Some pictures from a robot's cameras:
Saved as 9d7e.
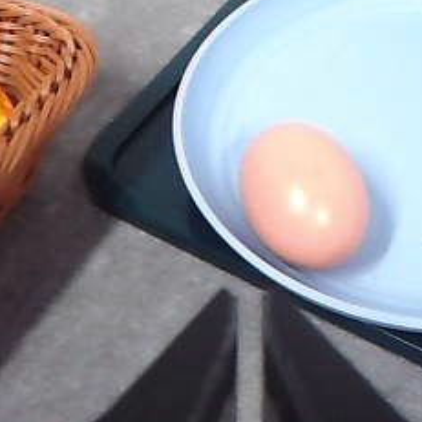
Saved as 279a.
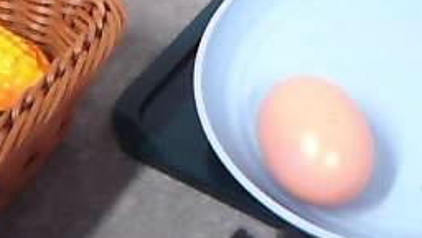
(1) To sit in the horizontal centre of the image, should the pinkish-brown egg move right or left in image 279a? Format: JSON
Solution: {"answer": "left"}
